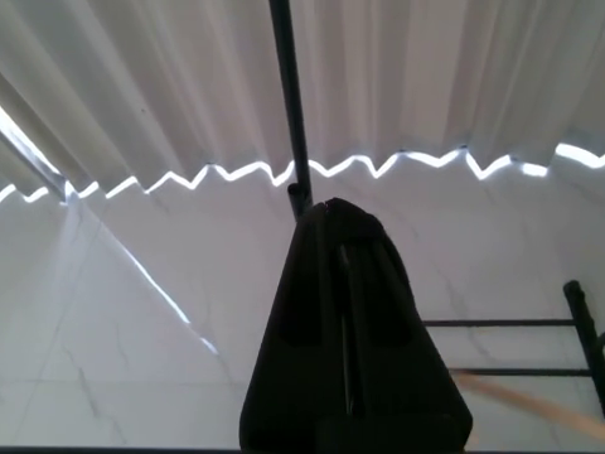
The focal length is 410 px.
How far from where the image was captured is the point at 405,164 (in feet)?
4.998

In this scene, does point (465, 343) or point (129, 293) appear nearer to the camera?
point (465, 343)

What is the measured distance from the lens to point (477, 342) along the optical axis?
118.9cm

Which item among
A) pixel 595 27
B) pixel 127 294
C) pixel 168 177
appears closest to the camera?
pixel 595 27

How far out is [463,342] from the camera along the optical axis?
1194 mm

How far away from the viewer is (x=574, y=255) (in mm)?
1293

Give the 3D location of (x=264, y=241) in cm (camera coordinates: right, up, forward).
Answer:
(-13.1, -5.3, 143.5)

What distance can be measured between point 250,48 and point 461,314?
0.991 metres

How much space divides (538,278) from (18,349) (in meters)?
1.685

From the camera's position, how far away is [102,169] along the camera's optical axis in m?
1.549

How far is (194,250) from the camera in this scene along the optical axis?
1437 millimetres

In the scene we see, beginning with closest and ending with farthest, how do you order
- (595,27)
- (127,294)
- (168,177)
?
(595,27)
(127,294)
(168,177)

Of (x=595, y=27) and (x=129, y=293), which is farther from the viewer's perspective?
(x=129, y=293)

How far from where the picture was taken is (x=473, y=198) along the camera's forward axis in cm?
143.5

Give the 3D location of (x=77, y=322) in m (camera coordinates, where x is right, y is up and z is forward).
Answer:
(-0.748, -0.319, 1.342)

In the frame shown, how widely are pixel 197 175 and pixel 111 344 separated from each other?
678 mm

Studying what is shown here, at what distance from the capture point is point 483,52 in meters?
1.140

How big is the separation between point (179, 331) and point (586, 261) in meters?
1.302

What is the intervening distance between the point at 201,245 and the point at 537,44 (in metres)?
1.190

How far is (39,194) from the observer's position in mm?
1622

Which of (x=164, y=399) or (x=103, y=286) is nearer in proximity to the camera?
(x=164, y=399)

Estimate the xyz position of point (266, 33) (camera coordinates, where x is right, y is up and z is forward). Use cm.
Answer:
(-9.3, 51.2, 108.0)

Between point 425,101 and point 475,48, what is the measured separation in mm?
213
